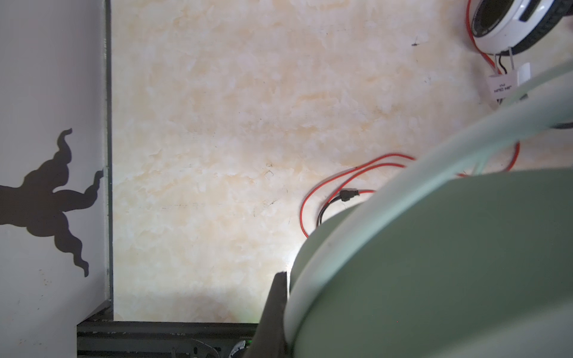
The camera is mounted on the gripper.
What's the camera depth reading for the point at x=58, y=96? 34.6 centimetres.
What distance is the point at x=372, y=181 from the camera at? 31.9 centimetres.
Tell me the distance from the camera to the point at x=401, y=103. 32.0 centimetres.
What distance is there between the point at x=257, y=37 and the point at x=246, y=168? 21.2 centimetres.
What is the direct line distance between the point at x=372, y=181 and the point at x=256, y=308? 27.2 centimetres.
